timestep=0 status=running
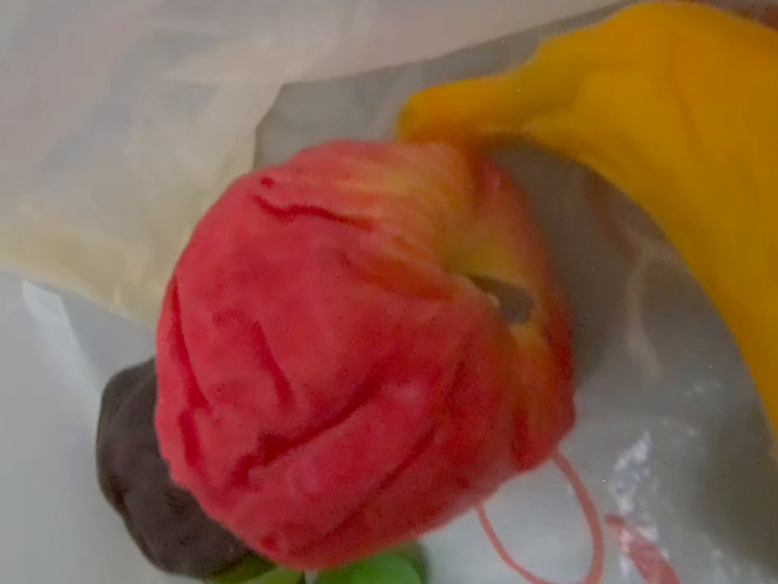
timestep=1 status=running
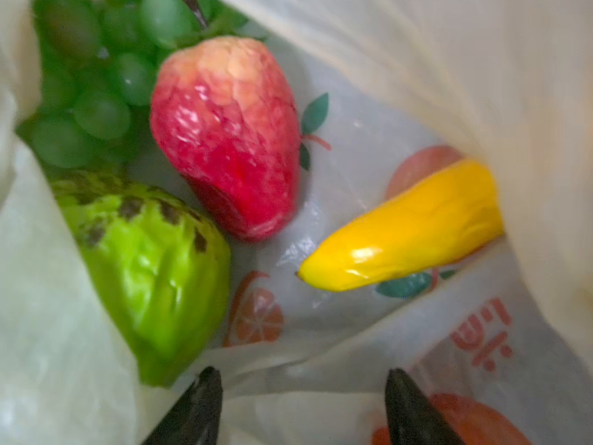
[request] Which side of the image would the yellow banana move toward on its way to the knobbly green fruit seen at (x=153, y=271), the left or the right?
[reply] left
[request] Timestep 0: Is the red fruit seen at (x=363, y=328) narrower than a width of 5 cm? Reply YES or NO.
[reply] NO
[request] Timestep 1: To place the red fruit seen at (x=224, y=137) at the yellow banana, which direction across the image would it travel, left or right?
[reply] right
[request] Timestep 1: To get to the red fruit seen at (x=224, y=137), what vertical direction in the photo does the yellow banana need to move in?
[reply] up
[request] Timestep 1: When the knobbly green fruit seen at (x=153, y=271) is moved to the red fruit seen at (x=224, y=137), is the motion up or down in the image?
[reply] up
